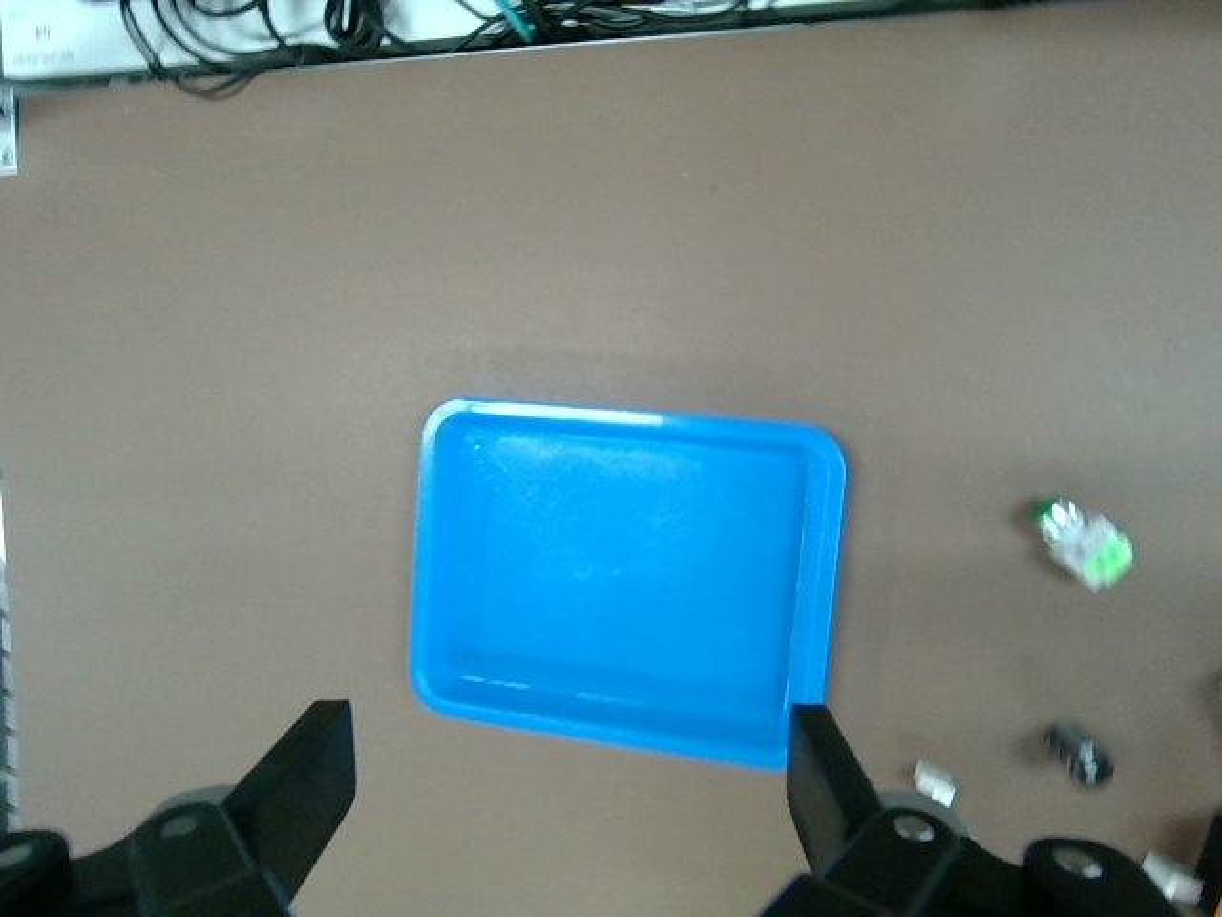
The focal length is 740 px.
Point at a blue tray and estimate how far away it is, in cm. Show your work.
Position in the image: (625, 568)
Opposite edges: (416, 559), (832, 601)
Size in the image = sqrt((832 - 416)^2 + (601 - 559)^2) = 418 px
True size: about 32.9 cm
Distance from the camera = focal length * true size / size in the image = 740 * 32.9 / 418 = 58.2 cm
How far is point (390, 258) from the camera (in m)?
0.621
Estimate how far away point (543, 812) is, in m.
0.626
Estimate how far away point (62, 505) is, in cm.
69.8
